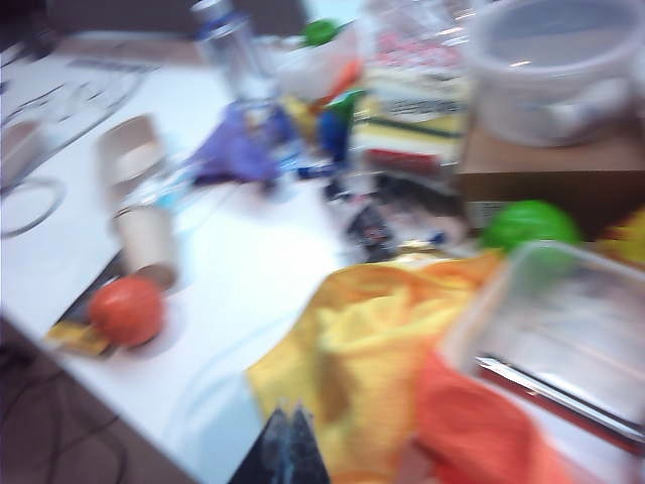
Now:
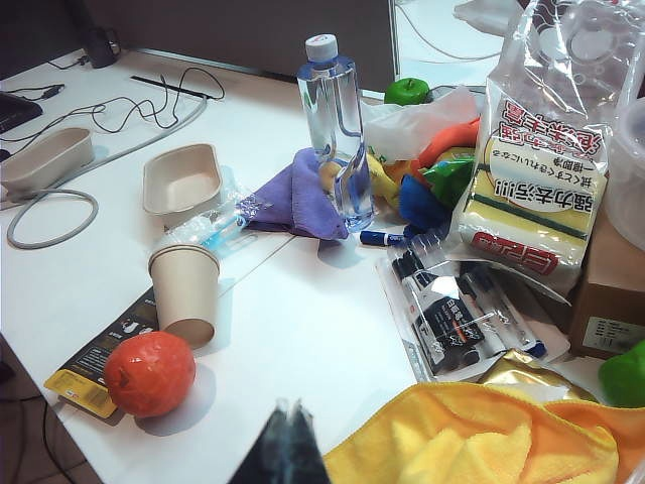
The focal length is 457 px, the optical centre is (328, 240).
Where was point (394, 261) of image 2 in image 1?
[323, 189]
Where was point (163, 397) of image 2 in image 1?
[140, 327]
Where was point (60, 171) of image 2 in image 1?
[24, 162]
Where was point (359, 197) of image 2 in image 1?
[288, 139]
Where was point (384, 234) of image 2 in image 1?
[312, 167]
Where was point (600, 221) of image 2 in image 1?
[474, 121]
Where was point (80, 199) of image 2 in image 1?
[42, 186]
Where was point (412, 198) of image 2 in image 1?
[330, 130]
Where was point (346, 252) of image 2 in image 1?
[284, 189]
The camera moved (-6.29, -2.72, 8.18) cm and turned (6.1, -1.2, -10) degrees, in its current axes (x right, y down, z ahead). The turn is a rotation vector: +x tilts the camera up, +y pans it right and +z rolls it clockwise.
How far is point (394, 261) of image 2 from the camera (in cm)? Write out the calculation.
Match in image 1: (323, 189)
Lens distortion: small
With the camera's turn undone = (323, 189) rotated by (-6.1, 1.2, 10) degrees = (337, 238)
Parallax in x = 337 - 394 = -57 px
Pixels from centre = 337 - 328 = 9 px
Depth = (focal length * move right - pixels from centre * move ahead) / parallax = (457 * (-6.29) - 9 * 8.18) / (-57) = (-2874.53 - 73.62) / (-57) = -2948.15 / (-57) = 51.7 cm
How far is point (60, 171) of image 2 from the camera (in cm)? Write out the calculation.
Match in image 1: (24, 162)
Lens distortion: small
With the camera's turn undone = (24, 162) rotated by (-6.1, 1.2, 10) degrees = (56, 163)
Parallax in y = 163 - 171 = -8 px, too small to triangulate
Estimated depth ~ 84.7 cm
